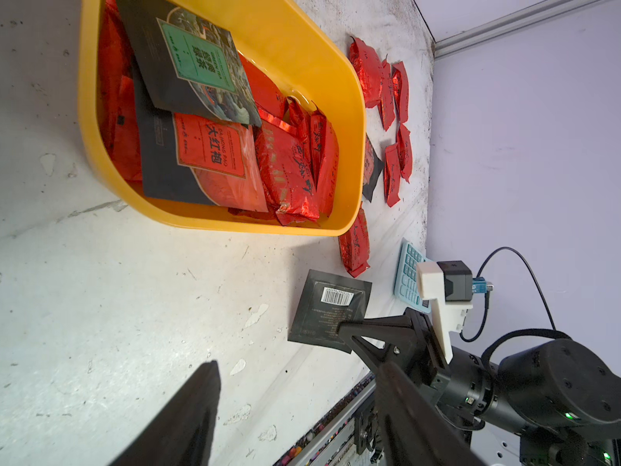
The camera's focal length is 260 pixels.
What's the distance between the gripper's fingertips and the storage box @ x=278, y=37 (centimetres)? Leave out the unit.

24.1

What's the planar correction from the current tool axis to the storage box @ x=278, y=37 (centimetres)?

left: 2.0, up: 12.4

